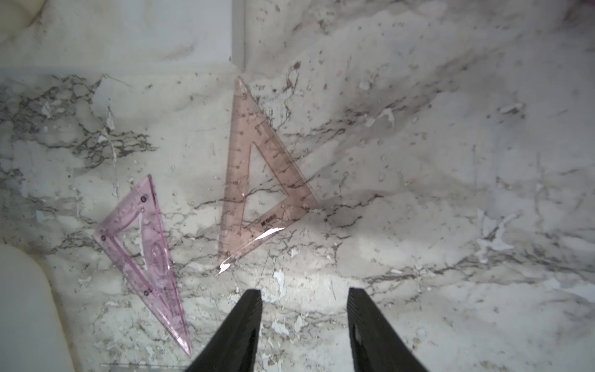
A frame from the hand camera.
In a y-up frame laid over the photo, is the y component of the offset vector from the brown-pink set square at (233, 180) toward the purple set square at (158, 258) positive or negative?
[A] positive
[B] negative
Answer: B
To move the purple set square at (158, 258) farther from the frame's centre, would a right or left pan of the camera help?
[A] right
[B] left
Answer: A
